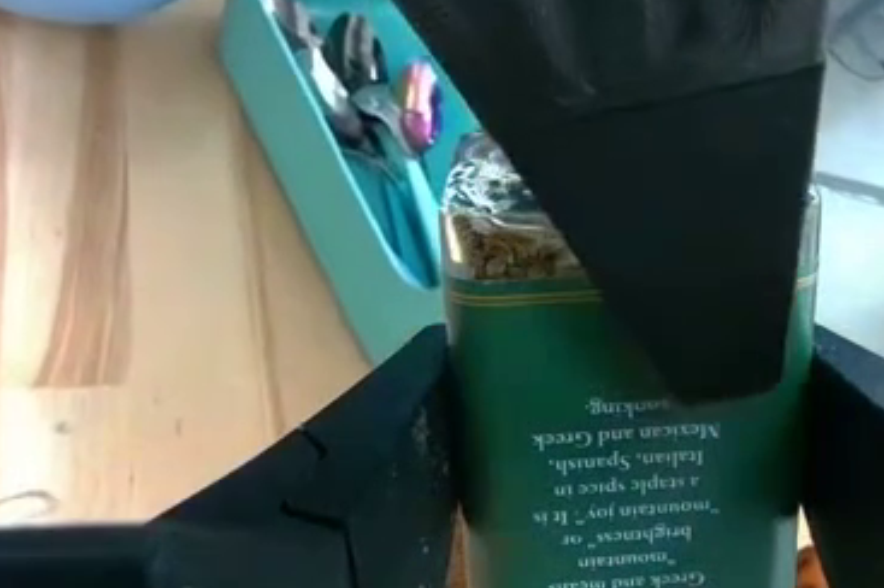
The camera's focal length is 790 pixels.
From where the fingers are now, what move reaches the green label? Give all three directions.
Estimate: 0.1 inches left, 0.2 inches down and 0.9 inches back.

